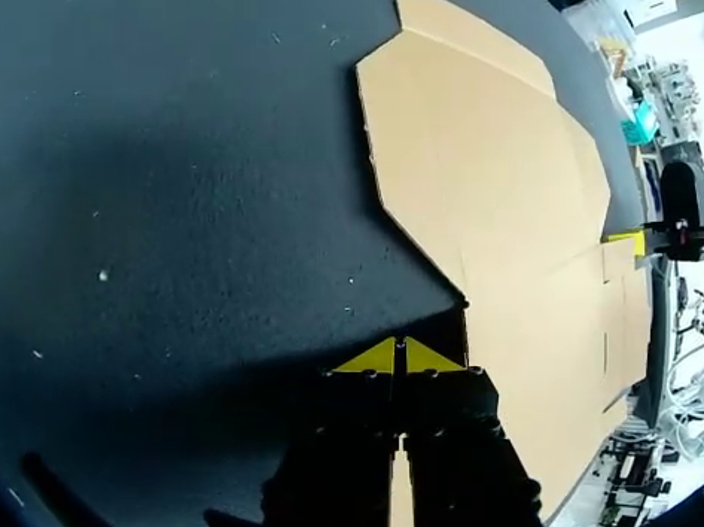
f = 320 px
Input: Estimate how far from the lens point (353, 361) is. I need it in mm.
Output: 91 millimeters.
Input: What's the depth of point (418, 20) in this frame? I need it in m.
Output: 0.131 meters.
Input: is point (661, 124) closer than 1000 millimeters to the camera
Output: No.
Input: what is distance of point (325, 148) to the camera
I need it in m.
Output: 0.102 meters.
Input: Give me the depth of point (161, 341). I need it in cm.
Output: 7.3 centimeters.
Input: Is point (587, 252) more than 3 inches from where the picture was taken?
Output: Yes.
